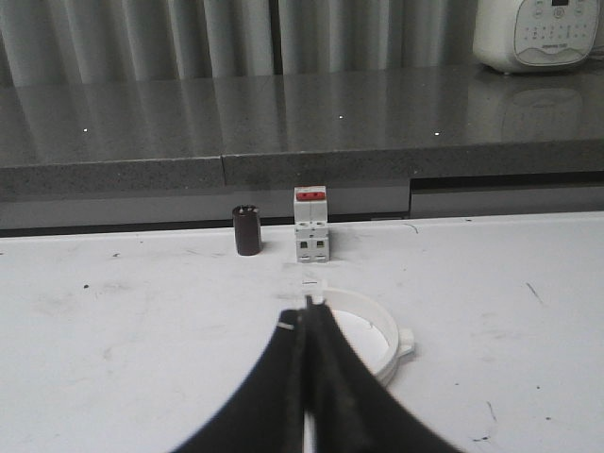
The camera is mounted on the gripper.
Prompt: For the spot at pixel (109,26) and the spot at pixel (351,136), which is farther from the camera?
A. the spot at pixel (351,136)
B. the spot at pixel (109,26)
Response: B

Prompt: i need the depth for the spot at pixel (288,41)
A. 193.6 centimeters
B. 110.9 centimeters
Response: B

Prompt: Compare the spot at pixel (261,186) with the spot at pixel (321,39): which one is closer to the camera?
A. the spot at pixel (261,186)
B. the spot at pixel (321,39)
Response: A

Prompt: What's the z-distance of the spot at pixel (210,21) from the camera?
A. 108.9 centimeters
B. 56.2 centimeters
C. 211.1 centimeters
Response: A

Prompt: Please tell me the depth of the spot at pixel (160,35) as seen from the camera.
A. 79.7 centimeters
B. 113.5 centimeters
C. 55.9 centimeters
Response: B

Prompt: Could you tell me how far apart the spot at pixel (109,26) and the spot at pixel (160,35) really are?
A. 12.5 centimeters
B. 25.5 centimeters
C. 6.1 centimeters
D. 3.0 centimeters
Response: A

